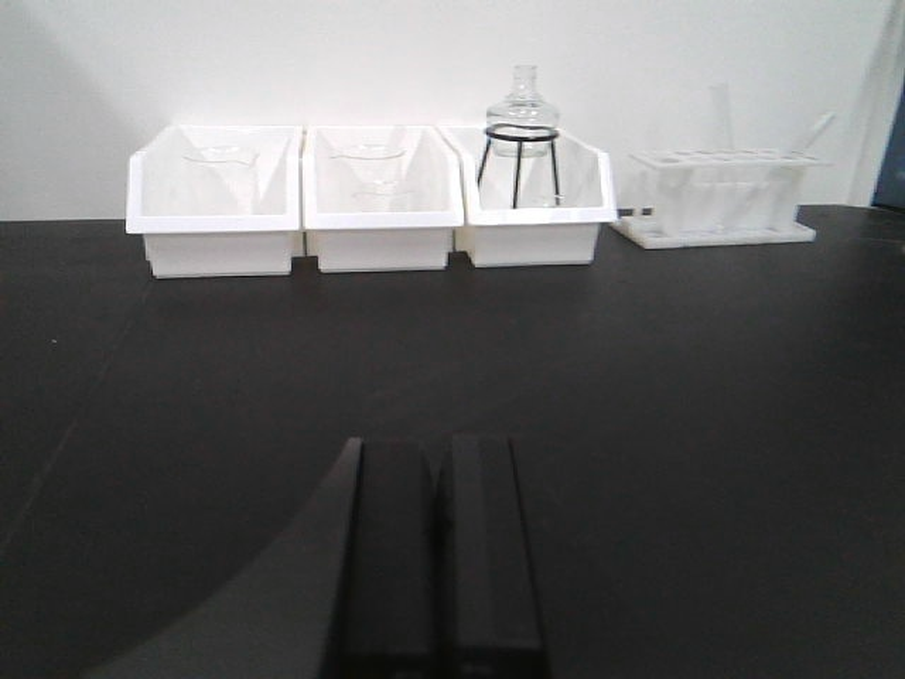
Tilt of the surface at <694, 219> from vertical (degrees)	5
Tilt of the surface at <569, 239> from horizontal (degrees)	77
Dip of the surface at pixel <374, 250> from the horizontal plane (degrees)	78
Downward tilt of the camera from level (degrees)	26
